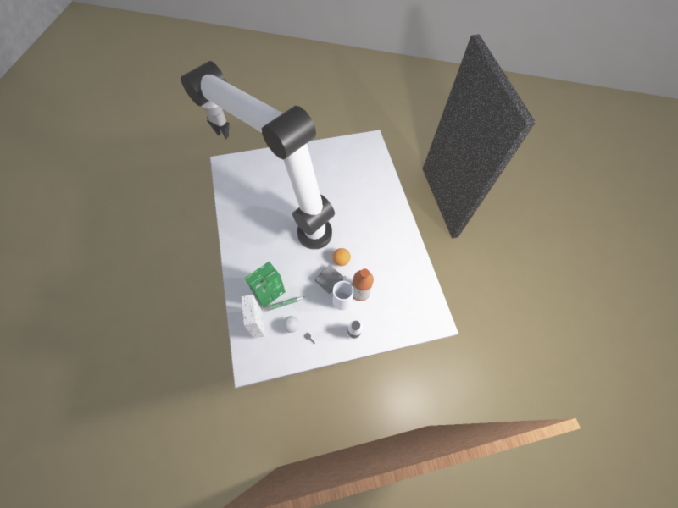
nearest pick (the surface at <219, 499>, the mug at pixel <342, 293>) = the mug at pixel <342, 293>
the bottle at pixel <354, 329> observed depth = 1.16 meters
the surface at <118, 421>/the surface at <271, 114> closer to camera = the surface at <271, 114>
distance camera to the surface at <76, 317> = 2.10 meters
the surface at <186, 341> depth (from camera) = 2.05 meters
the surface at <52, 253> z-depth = 2.27 meters
